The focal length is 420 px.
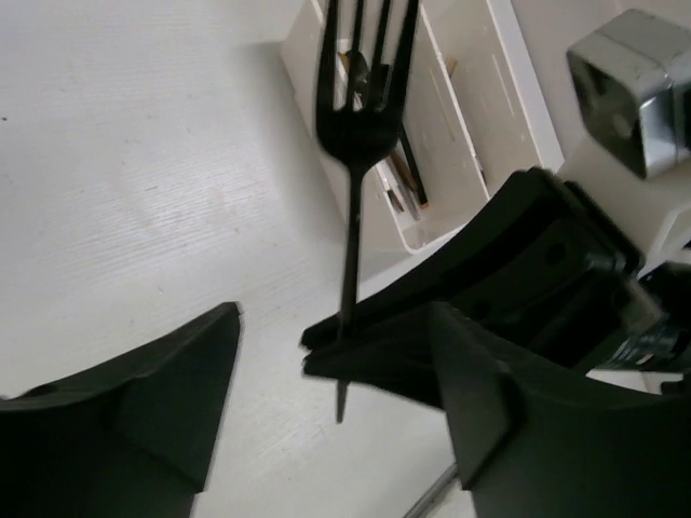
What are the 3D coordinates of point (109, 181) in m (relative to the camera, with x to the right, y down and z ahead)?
(-0.197, -0.069, 0.345)

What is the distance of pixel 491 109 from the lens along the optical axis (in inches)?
22.48

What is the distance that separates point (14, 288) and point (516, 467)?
13.95 inches

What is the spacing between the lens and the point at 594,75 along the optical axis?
5.33 inches

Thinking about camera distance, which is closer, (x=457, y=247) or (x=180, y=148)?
(x=457, y=247)

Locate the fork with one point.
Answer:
[362, 119]

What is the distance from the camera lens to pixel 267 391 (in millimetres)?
400

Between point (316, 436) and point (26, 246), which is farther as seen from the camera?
point (316, 436)

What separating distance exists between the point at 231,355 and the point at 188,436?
0.04 m

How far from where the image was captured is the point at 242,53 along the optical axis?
0.43 m

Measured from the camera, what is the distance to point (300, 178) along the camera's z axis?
1.474 ft

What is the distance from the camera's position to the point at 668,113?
124 mm

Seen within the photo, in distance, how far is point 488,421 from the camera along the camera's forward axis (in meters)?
0.09

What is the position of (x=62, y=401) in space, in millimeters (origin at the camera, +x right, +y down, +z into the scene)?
(-44, 21, 65)

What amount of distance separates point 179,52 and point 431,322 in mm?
376

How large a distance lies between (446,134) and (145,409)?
456mm

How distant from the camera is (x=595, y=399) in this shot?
0.202ft

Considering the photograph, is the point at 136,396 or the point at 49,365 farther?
the point at 49,365
